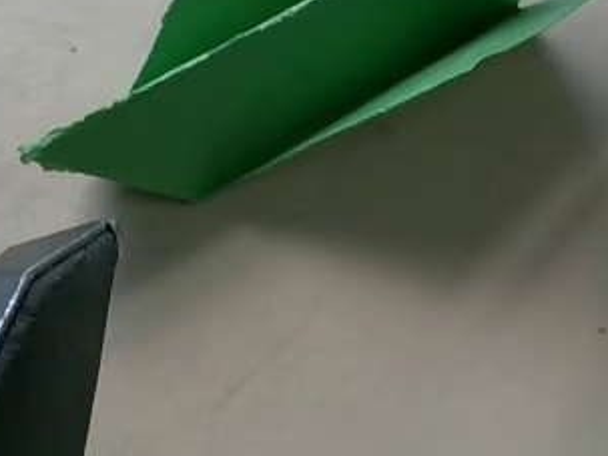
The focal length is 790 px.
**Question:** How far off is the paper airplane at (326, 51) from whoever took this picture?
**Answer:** 16.9 centimetres

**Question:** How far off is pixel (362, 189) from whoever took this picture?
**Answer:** 17.9 centimetres

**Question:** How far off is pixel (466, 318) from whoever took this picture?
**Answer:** 16.6 centimetres

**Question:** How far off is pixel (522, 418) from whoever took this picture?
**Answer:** 15.6 centimetres

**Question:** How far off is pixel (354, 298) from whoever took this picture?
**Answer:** 16.3 centimetres

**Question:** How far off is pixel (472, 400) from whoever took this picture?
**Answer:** 15.6 centimetres

